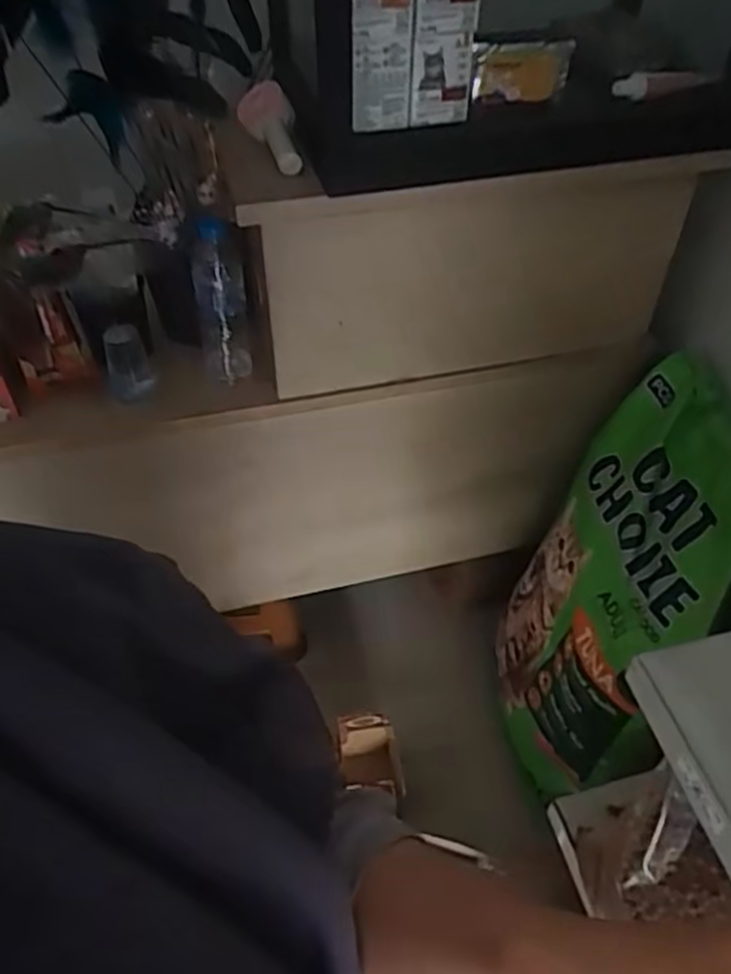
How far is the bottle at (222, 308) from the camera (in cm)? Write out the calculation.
Edge pixels: (209, 213), (232, 384)
Real size ≈ 21.8 cm
Size in pixels = √((232 − 209)² + (384 − 213)²) = 173 px
Focal length ≈ 750 px
Distance = focal length × real size / size in pixels = 750 × 21.8 / 173 = 94.5 cm
